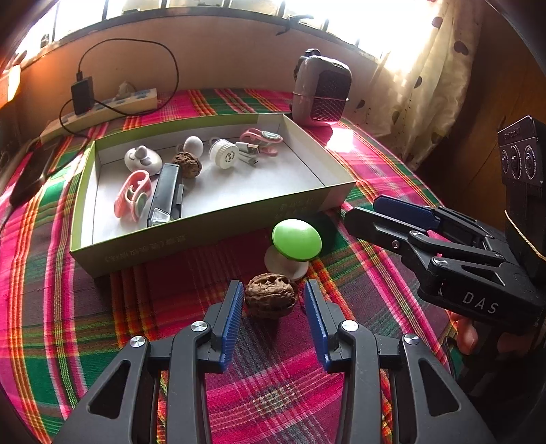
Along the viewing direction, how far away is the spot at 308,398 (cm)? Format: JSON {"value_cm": 9.9}
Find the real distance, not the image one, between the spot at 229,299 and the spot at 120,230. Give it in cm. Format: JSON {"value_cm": 11.4}
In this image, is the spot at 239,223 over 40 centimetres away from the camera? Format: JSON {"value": false}
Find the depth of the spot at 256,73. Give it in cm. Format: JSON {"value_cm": 42.2}
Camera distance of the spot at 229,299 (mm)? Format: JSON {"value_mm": 97}
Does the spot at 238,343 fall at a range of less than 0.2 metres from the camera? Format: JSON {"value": true}
